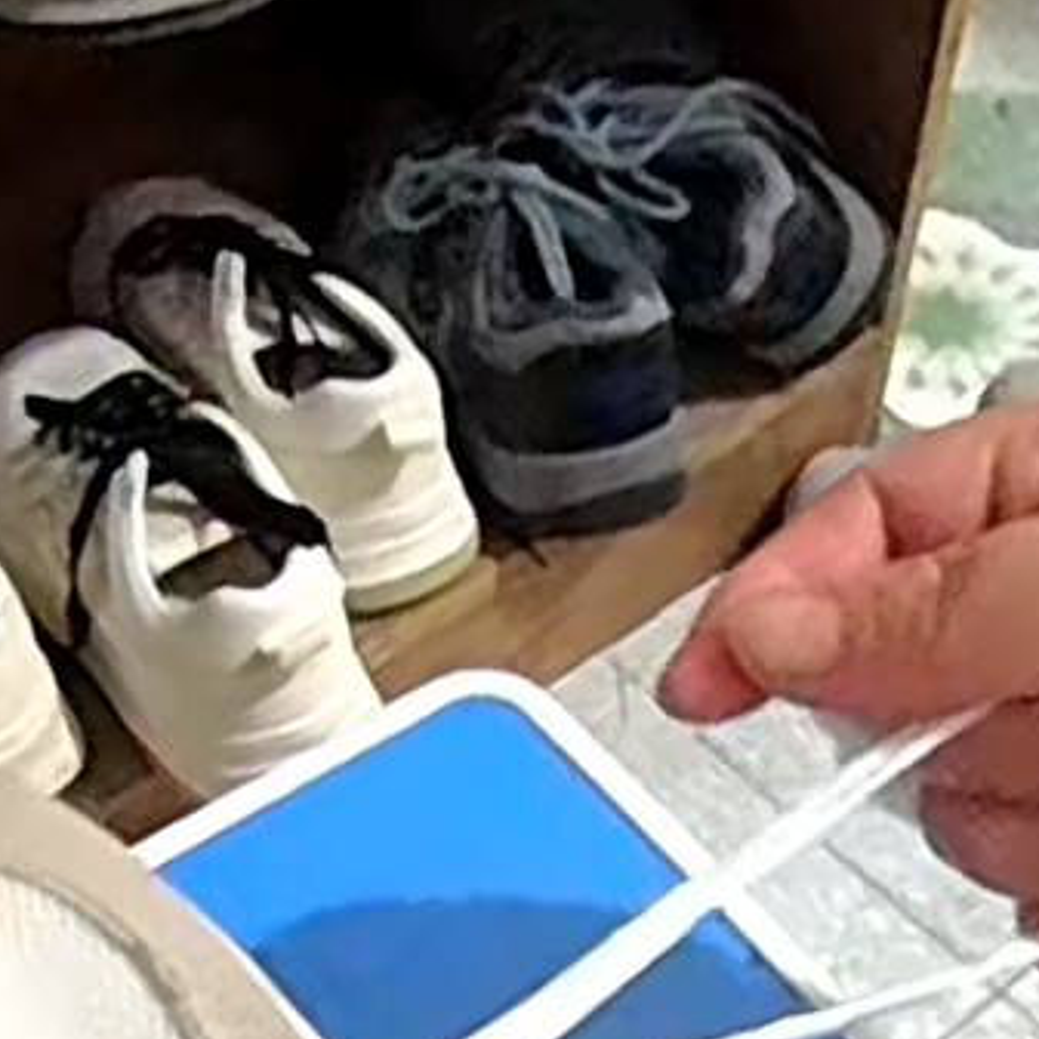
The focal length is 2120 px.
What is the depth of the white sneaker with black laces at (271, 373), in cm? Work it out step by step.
Edge pixels: (114, 189), (466, 570)
Physical span ≈ 21.4 cm
Apparent span = √((466 - 114)² + (570 - 189)²) = 519 px
Distance = focal length × physical span / apparent span = 2120 × 21.4 / 519 = 87.4 cm
